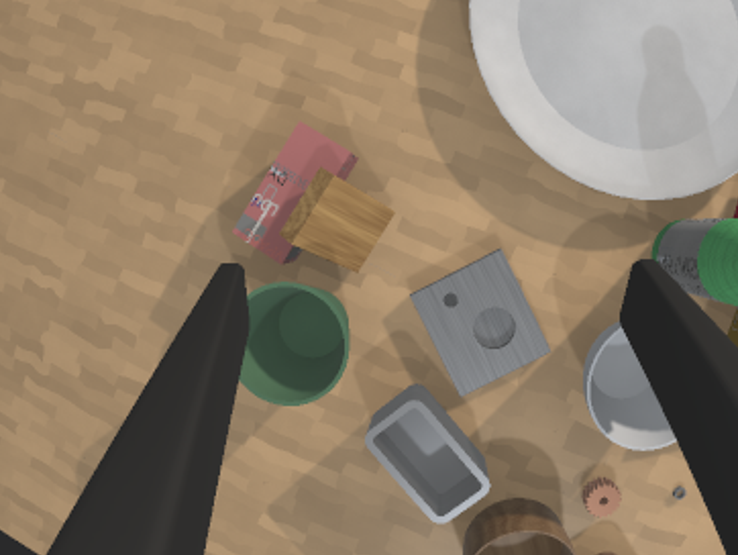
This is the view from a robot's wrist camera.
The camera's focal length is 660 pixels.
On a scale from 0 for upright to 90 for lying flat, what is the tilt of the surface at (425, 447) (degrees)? 90°
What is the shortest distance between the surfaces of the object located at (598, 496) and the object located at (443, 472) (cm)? 8.3 centimetres
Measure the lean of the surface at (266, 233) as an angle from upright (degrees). 90°
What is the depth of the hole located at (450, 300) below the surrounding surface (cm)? 1.0 centimetres
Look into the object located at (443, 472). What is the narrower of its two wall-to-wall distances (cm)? 4.0 centimetres
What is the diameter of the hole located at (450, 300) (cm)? 1.1 centimetres
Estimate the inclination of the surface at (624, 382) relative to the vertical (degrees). 90°
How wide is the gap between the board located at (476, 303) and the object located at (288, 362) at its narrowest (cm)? 4.8 centimetres
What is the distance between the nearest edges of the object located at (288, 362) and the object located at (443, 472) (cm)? 4.8 centimetres
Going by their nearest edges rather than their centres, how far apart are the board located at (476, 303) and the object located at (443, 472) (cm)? 1.7 centimetres
